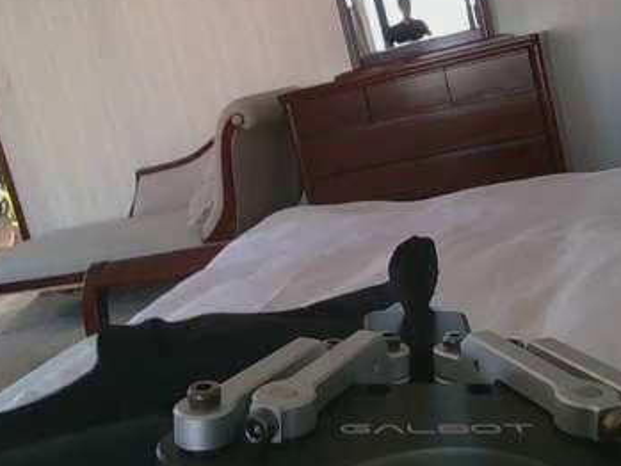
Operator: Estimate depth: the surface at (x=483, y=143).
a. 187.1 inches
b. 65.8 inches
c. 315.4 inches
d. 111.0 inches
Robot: d.
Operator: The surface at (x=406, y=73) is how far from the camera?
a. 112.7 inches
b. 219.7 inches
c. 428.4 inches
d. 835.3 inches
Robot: a.
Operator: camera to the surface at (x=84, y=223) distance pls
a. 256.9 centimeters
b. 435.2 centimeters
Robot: b.
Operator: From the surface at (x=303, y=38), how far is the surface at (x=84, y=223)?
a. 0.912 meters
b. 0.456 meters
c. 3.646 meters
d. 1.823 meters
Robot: d.
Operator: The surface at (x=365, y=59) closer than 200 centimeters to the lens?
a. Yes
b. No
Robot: b.
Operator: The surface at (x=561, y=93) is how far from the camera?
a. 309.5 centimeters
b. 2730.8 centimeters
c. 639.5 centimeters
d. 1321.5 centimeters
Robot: a.
